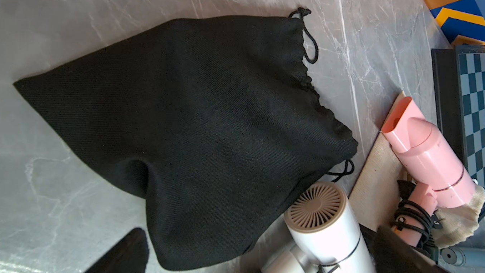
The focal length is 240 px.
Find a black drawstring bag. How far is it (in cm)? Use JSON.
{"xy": [189, 111], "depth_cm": 18.4}
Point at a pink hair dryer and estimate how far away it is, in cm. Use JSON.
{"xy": [446, 185], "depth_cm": 33.8}
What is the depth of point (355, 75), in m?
0.338
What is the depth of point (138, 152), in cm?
14.3
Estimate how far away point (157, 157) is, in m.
0.152
